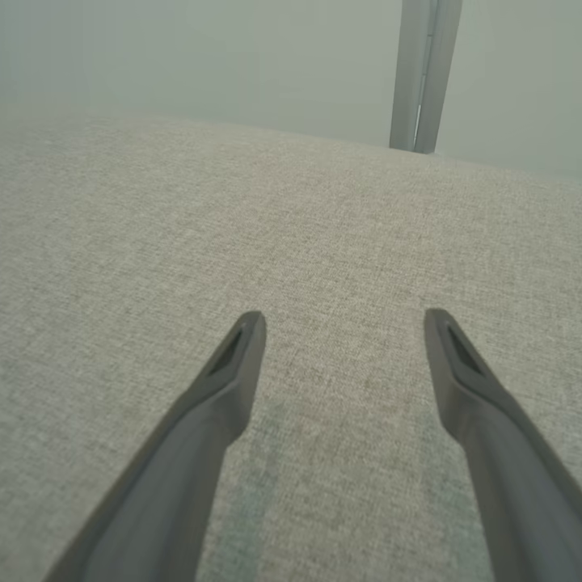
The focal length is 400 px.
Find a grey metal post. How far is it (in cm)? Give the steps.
Position in the image: (418, 73)
Endpoints: (396, 72), (449, 77)
Size in pixels = √((449 - 396)² + (77 - 72)²) = 53 px
Physical size ≈ 6.6 cm
Distance = focal length × physical size / size in pixels = 400 × 6.6 / 53 = 49.8 cm
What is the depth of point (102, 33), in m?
0.583
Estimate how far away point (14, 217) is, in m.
0.207
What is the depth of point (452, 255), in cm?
18.5
